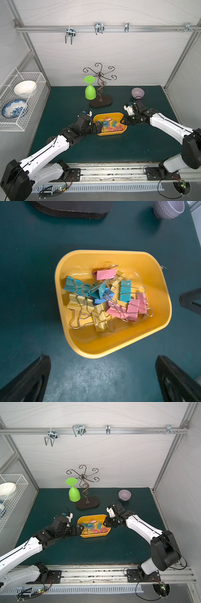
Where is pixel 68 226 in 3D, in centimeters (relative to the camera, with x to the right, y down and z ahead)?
(-7.1, -16.0, 25.3)

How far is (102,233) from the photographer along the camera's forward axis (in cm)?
28.7

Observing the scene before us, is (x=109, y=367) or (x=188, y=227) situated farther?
(x=188, y=227)

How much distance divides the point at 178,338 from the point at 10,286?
0.43 m

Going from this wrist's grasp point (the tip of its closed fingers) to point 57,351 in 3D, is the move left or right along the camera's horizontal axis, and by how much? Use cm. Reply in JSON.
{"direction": "left", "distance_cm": 7.9}

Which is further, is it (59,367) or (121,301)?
(121,301)

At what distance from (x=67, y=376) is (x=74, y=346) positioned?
0.09 meters

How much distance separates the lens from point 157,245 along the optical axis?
0.37m

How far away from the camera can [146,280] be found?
0.29 metres

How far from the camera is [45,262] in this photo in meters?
0.22

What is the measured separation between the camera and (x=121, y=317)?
0.838ft

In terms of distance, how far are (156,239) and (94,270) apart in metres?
0.27

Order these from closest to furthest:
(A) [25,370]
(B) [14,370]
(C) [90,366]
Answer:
(A) [25,370] < (B) [14,370] < (C) [90,366]

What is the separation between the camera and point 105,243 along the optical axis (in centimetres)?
28.5

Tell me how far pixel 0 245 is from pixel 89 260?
0.505 ft

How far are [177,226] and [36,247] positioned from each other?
0.53 metres

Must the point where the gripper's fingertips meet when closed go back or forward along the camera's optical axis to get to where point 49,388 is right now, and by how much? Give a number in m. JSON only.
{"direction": "forward", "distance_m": 0.095}

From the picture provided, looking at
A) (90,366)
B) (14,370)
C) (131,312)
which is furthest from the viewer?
(131,312)

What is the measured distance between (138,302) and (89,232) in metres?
0.20

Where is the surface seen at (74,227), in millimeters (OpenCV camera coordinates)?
(-61, -161, 257)

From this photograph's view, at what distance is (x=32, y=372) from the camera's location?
78 millimetres

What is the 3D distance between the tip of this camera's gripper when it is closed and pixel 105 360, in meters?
0.16

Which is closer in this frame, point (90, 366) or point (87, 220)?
point (90, 366)

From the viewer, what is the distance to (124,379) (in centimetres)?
24.7

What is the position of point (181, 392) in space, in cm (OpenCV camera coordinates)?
(4.8, 5.0, 6.6)

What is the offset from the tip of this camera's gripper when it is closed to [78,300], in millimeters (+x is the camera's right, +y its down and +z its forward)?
(-44, -51, 120)

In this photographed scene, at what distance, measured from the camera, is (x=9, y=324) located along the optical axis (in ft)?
0.60
